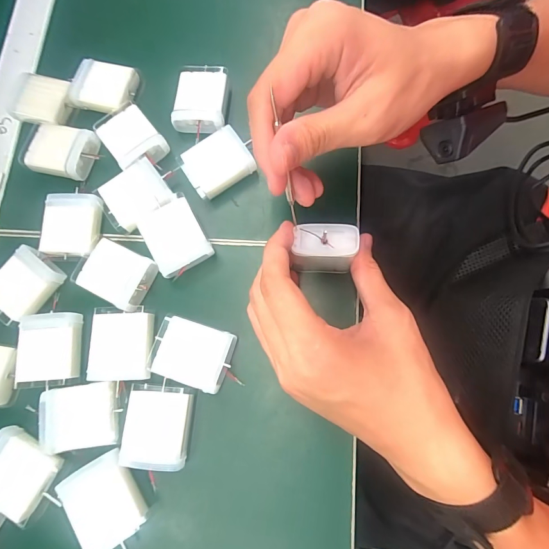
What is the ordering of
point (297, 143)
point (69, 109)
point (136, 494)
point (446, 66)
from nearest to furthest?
1. point (297, 143)
2. point (446, 66)
3. point (136, 494)
4. point (69, 109)

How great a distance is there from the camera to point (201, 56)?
0.34m

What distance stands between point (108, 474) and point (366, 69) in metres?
0.28

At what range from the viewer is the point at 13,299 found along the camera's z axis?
0.868 ft

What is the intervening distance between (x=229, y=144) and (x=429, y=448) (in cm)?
24.4

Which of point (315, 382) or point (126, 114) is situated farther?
point (126, 114)

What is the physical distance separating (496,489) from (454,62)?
0.775ft

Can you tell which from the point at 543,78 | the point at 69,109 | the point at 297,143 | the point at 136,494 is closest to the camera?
the point at 297,143

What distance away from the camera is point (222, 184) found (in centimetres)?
27.5

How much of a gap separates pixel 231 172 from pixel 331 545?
264 mm

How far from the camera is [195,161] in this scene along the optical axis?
0.28 metres

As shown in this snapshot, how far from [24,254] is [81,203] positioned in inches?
2.26

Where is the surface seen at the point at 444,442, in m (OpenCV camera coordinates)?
(0.090, 0.089, 0.189)

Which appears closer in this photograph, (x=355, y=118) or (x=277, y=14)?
(x=355, y=118)

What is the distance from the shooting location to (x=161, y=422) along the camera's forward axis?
23.7 centimetres

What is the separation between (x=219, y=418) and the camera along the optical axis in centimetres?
24.8

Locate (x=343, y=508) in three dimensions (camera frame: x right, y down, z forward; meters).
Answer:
(0.044, 0.151, 0.231)

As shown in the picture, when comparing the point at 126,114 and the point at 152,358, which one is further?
the point at 126,114

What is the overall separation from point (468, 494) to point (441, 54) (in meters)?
0.24

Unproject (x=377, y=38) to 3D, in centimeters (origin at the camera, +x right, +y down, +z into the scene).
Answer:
(5.0, -11.5, 17.5)

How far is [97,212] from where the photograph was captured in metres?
0.28

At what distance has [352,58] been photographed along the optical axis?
17.6 cm

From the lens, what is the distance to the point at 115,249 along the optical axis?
268 mm
